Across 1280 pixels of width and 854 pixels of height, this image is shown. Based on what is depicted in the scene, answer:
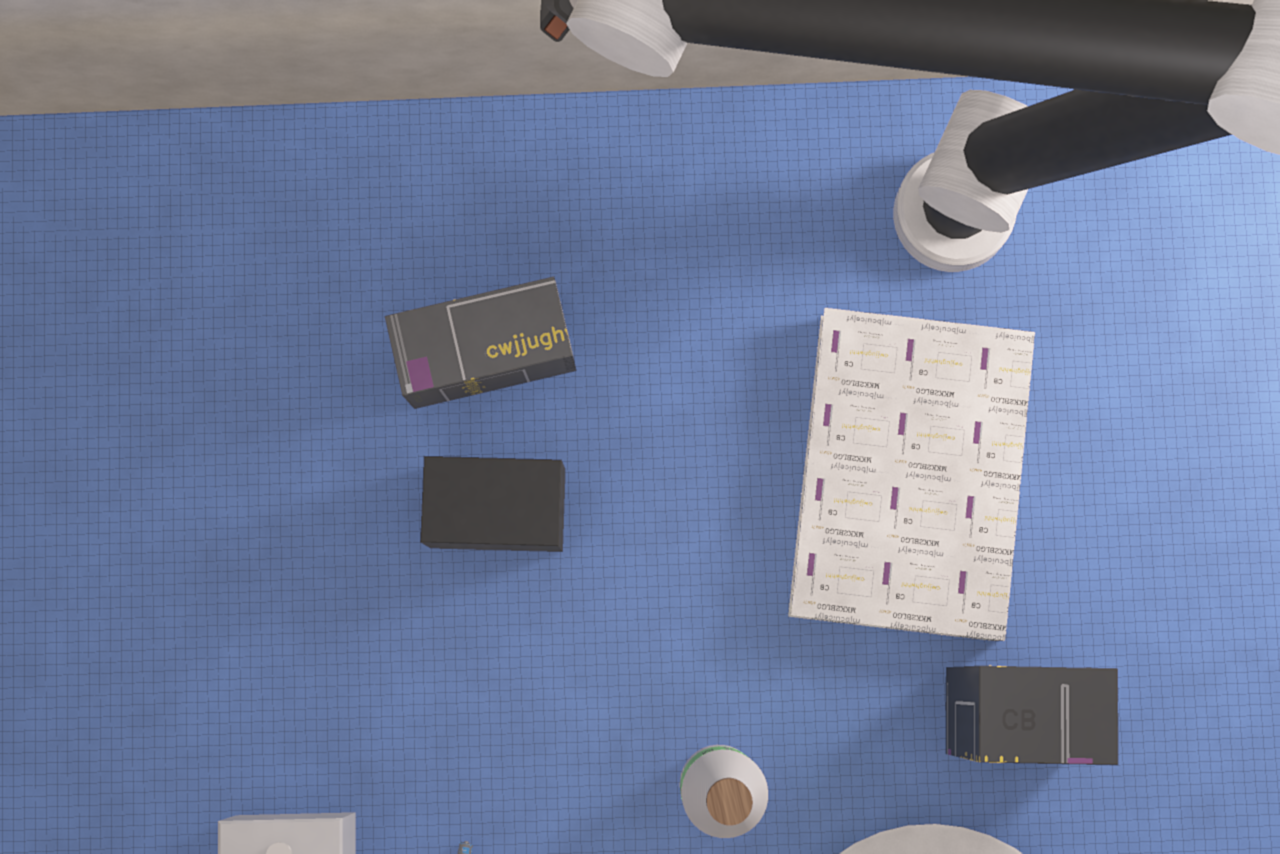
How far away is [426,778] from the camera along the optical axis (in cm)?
156.6

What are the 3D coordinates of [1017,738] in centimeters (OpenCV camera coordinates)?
(25.8, 21.3, 140.3)

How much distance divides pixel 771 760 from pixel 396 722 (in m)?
0.288

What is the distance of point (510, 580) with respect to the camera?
5.197 feet

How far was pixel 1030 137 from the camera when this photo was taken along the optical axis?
51.81 inches

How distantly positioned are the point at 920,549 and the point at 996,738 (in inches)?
7.59

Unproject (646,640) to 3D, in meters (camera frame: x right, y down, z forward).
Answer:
(0.005, 0.164, 1.577)

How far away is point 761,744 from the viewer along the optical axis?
156.7cm

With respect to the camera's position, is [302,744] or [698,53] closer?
[302,744]

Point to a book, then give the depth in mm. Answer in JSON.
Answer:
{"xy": [912, 475], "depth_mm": 1557}

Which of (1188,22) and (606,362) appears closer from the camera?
(1188,22)

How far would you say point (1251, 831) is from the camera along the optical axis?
1556 millimetres

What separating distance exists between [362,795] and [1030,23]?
801 millimetres

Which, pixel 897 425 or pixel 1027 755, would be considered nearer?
pixel 1027 755

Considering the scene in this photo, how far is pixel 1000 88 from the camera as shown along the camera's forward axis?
1.629 meters

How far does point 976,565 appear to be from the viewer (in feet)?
5.079

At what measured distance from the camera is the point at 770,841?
1558mm

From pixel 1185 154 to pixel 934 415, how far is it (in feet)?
0.978
